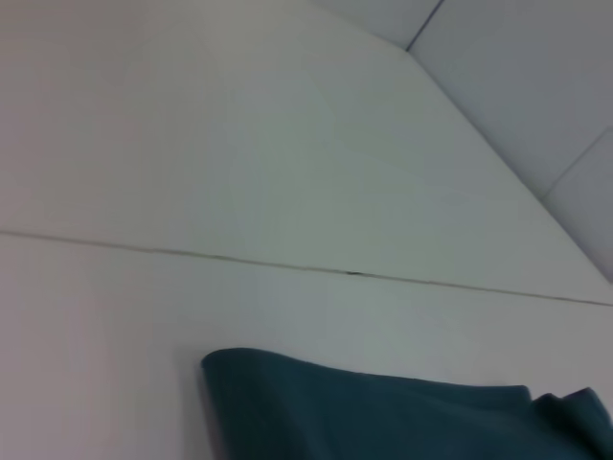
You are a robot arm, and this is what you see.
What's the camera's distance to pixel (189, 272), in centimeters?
33.8 cm
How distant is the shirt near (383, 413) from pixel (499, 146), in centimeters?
69.0 cm
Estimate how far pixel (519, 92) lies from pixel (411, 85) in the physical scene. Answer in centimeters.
16.4 cm
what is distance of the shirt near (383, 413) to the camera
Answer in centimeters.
33.1 cm
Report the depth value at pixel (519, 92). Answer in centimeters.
90.5 cm
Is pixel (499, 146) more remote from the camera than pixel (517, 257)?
yes
